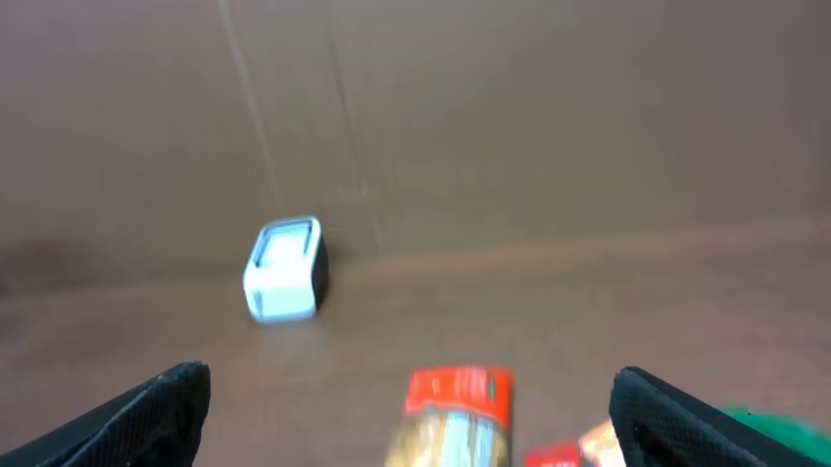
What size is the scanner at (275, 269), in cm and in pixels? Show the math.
Physical size ≈ 10.9 cm
Opposite edges: (243, 273), (327, 265)
Apparent size = sqrt((327 - 243)^2 + (273 - 265)^2) = 84 px
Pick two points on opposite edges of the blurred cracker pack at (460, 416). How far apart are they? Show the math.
Physical size ≈ 7.9 cm
Opposite edges: (404, 416), (512, 416)
Apparent size = 512 - 404 = 108 px
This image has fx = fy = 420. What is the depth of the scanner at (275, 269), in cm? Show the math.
Distance = focal length * physical size / apparent size = 420 * 10.9 / 84 = 54.5 cm
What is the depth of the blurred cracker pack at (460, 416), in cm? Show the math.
Distance = focal length * physical size / apparent size = 420 * 7.9 / 108 = 30.7 cm
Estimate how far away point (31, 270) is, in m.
0.790
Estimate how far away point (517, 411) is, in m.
0.333
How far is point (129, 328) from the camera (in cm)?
58.6
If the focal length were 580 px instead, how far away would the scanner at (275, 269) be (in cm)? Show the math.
Distance = focal length * physical size / apparent size = 580 * 10.9 / 84 = 75.3 cm
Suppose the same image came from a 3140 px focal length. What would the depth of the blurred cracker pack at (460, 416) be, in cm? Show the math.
Distance = focal length * physical size / apparent size = 3140 * 7.9 / 108 = 229.7 cm
